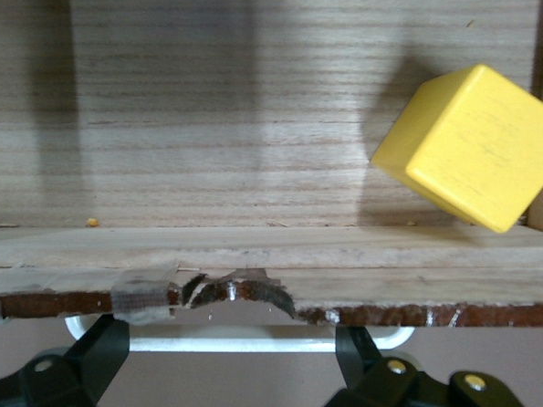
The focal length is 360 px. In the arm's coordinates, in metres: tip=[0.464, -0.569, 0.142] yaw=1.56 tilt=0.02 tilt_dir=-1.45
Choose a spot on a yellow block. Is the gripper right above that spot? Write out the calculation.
Yellow block: pixel (464, 142)
Going straight down, the gripper lands at: (231, 325)
Offset right in the image: about 0.092 m
Offset up in the image: about 0.082 m
Image right, in the arm's axes = (cos(yaw), sin(yaw)) = (cos(1.56), sin(1.56)) = (0.011, 1.000)
Image up, in the arm's axes = (-sin(yaw), cos(yaw)) = (-1.000, 0.011)
Move = offset right * image right + offset up * image up = 0.092 * (0.011, 1.000) + 0.082 * (-1.000, 0.011) = (-0.081, 0.093) m
Goal = tip + move = (0.464, -0.569) + (-0.081, 0.093) = (0.383, -0.476) m
Distance to move = sqrt((-0.081)^2 + 0.093^2) = 0.123 m
Lined up (within 0.02 m)? 0.123 >= 0.02, so no
